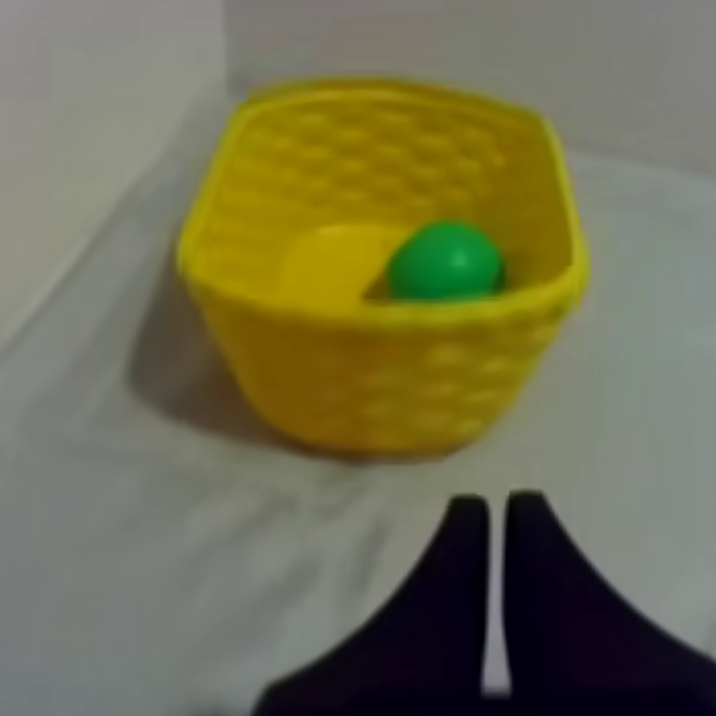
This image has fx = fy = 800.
Q: Do you know how wide the basket at (383, 371) is?
Options: 9.5 centimetres | 18.1 centimetres
A: 18.1 centimetres
Q: How much distance separates the camera from the pear at (444, 260)?
Options: 21.9 centimetres | 44.3 centimetres
A: 44.3 centimetres
